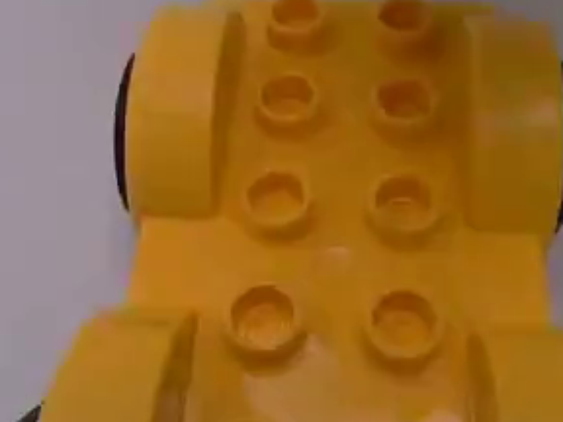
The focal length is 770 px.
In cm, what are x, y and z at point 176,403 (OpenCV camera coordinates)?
(-1.0, 1.9, 7.9)

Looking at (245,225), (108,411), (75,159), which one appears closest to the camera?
(108,411)

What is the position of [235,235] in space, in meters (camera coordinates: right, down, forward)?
(-0.005, 0.003, 0.094)

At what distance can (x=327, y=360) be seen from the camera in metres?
0.08

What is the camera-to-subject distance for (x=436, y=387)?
8.2cm

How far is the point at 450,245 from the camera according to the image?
91 mm

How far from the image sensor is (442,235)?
0.09 meters

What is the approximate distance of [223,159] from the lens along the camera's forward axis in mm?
98

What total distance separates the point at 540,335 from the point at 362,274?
2.1 centimetres

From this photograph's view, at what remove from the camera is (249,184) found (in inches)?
3.70

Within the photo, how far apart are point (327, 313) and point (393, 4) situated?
45 mm

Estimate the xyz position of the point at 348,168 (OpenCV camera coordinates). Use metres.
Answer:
(0.009, -0.005, 0.096)

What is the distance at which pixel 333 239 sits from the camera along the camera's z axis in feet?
0.30

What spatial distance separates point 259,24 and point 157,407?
0.06m

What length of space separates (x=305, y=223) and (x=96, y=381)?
31 millimetres

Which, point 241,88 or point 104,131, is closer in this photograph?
point 241,88

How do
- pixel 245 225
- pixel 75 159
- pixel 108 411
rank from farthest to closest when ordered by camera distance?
pixel 75 159 > pixel 245 225 > pixel 108 411

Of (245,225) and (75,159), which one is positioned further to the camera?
(75,159)

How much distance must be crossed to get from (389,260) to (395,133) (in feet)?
0.06

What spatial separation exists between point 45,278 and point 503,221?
0.07 m

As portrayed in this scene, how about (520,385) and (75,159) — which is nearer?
(520,385)

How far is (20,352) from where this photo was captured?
0.11 metres

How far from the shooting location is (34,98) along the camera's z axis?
0.14 m
